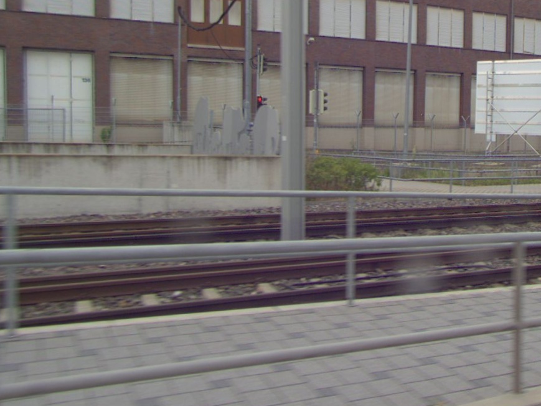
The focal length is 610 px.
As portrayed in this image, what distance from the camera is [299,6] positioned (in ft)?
28.9

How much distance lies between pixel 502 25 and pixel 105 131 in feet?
94.9

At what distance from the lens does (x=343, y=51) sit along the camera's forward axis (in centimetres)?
3876

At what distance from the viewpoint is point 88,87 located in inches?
1356

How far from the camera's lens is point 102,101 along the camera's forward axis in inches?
1356

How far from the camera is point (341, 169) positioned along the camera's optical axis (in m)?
14.2

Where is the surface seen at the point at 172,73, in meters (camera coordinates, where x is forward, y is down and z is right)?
(35.42, -7.02, -5.44)

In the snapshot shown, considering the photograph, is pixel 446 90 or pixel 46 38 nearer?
pixel 46 38

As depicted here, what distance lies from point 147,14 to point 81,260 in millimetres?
28490

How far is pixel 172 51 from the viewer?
116 feet

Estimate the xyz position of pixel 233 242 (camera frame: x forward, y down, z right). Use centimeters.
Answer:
(959, 57, -52)

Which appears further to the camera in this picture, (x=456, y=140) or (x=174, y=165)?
(x=456, y=140)

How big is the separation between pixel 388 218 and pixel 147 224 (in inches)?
168

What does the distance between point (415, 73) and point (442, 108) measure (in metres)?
3.41

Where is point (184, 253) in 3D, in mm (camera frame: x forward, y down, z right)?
(8765, 652, -1134)

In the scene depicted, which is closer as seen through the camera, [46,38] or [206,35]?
[46,38]

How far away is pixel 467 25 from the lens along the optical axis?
41846 mm

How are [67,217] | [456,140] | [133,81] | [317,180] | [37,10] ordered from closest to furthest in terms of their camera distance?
[67,217] → [317,180] → [37,10] → [133,81] → [456,140]

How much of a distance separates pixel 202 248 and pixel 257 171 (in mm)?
4433

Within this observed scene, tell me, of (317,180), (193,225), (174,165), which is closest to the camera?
(193,225)

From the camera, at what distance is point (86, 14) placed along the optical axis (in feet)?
110

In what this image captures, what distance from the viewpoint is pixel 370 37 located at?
128 feet

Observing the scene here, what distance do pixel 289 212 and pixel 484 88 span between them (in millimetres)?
18386
